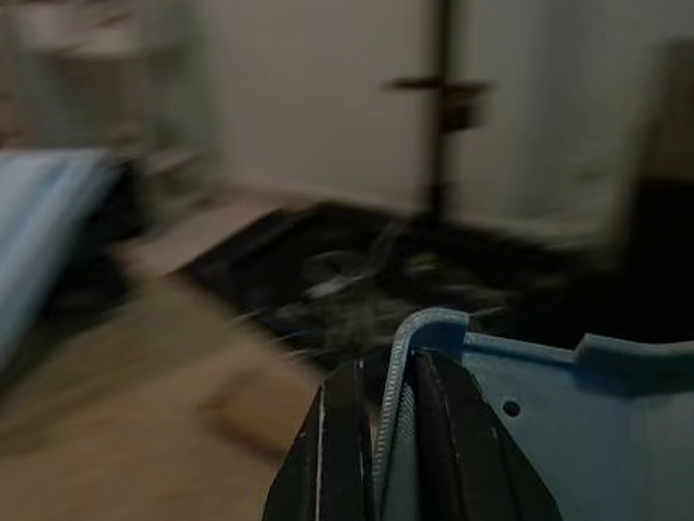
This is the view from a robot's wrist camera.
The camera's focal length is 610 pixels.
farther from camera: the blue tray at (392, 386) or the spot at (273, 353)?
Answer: The spot at (273, 353)
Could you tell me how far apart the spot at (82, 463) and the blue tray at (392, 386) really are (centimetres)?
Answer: Approximately 22.0 centimetres
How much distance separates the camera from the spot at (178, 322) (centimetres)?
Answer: Approximately 36.4 centimetres
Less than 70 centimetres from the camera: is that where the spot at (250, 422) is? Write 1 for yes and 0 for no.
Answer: 1
